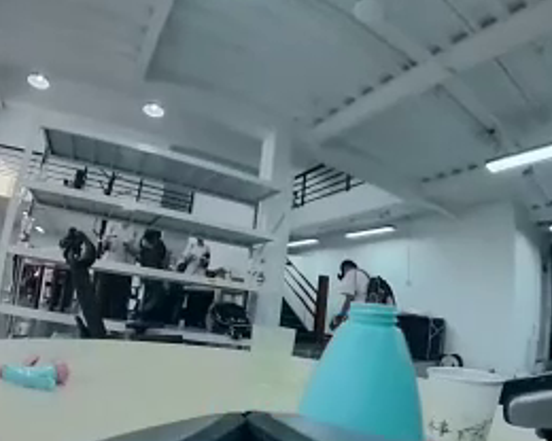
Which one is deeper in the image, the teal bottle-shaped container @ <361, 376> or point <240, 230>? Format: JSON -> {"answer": "point <240, 230>"}
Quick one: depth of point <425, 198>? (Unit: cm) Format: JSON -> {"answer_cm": 449.4}
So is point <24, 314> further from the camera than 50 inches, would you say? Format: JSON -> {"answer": true}
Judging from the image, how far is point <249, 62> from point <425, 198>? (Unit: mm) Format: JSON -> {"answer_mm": 3157}
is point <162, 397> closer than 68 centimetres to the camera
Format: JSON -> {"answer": true}
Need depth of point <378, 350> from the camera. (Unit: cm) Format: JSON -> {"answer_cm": 15.4}
